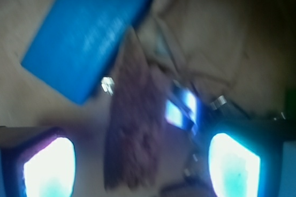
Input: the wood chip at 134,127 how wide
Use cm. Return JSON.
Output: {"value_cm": 2.5}
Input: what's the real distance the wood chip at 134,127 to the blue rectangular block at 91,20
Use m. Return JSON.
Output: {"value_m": 0.051}
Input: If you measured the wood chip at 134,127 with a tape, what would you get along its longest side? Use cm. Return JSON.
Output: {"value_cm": 6.3}
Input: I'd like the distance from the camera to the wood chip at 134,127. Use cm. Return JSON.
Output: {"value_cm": 8.2}
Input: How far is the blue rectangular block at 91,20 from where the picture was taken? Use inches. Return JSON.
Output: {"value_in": 2.9}
